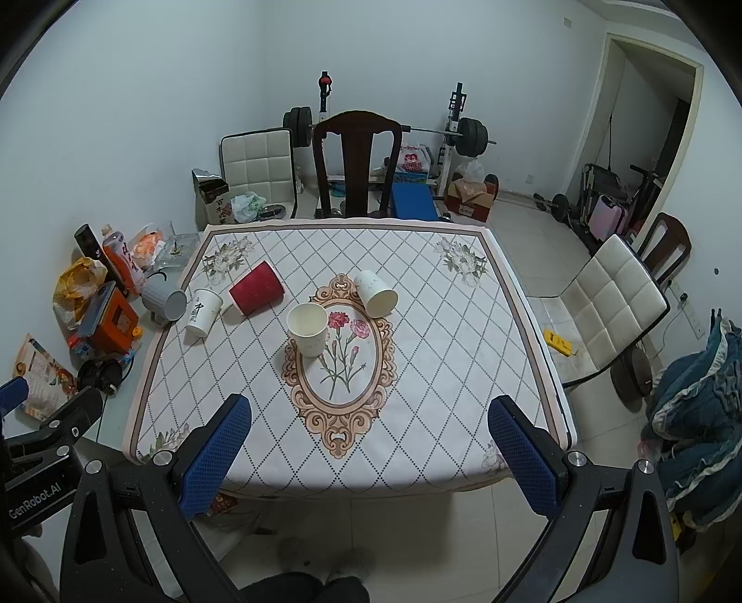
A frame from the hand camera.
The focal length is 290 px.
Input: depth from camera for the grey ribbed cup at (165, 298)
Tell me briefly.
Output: The grey ribbed cup at (165, 298) appears at a camera distance of 527 mm.
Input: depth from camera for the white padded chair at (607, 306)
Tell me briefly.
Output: The white padded chair at (607, 306) appears at a camera distance of 847 mm.
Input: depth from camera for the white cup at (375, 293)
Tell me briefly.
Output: The white cup at (375, 293) appears at a camera distance of 570 mm.
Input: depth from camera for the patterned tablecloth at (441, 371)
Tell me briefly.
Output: The patterned tablecloth at (441, 371) appears at a camera distance of 547 mm.
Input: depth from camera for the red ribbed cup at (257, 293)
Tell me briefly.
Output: The red ribbed cup at (257, 293) appears at a camera distance of 574 mm.
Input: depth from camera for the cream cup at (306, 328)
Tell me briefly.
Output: The cream cup at (306, 328) appears at a camera distance of 496 mm.
